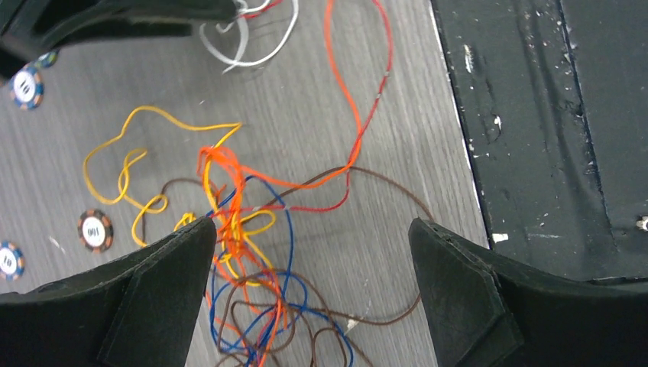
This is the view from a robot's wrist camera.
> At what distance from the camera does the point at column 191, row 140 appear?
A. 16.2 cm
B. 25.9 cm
B
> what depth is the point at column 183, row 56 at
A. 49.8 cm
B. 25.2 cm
B
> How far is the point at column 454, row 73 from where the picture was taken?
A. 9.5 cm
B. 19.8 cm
B
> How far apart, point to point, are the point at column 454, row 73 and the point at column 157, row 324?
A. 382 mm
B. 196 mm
B
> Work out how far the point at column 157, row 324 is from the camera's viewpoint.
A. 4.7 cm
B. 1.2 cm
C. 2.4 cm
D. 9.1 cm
D
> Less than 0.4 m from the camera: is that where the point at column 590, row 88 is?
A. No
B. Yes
B
